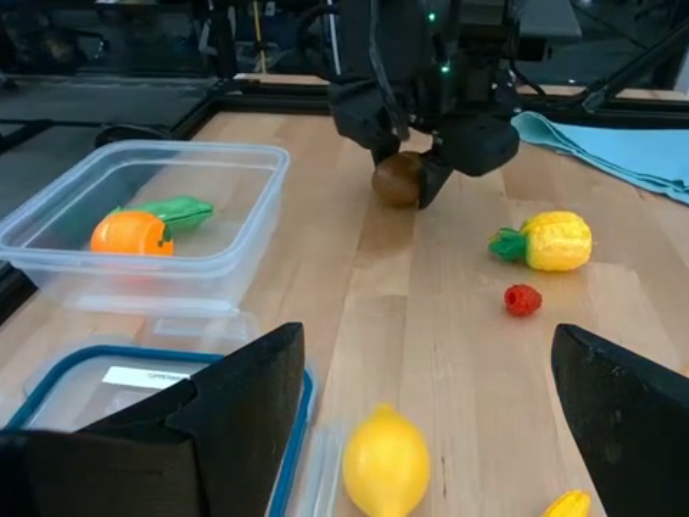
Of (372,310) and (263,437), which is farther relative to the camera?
(372,310)

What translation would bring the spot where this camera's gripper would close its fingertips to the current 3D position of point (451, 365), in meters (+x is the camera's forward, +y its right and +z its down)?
(0.188, 0.049, 0.049)

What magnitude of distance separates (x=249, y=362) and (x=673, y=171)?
1.817 ft

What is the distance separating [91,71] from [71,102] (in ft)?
1.37

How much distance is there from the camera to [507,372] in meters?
0.29

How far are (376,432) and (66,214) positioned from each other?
0.967 ft

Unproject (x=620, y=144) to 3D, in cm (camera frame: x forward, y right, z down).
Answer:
(52.7, 33.1, -13.7)

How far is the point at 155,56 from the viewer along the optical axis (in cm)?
333.4

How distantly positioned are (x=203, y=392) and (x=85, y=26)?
3943 millimetres

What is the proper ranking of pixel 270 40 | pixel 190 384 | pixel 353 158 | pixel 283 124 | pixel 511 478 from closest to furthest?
1. pixel 190 384
2. pixel 511 478
3. pixel 353 158
4. pixel 283 124
5. pixel 270 40

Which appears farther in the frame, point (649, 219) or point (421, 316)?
point (649, 219)

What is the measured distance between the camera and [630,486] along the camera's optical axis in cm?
7.2

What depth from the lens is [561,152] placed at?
53.7 cm

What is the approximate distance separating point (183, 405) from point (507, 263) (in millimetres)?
347

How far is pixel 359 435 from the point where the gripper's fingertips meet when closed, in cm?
13.4

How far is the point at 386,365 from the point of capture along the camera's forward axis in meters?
0.30

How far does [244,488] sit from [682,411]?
0.218 feet

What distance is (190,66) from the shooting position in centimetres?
334.2

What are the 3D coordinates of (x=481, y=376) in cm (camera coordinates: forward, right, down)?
(28.7, 8.7, 7.5)

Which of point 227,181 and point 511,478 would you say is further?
point 227,181

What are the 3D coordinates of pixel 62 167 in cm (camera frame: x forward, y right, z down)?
(239.1, -136.5, -44.3)

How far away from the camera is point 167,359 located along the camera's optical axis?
308mm

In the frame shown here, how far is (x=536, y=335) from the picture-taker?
0.31m

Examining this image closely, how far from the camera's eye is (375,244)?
404 millimetres

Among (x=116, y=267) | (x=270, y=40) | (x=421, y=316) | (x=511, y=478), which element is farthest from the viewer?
(x=270, y=40)

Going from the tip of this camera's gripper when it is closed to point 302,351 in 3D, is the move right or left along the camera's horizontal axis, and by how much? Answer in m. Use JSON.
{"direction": "left", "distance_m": 0.030}

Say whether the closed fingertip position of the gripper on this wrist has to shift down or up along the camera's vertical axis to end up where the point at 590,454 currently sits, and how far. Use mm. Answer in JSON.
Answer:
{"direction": "down", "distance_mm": 18}
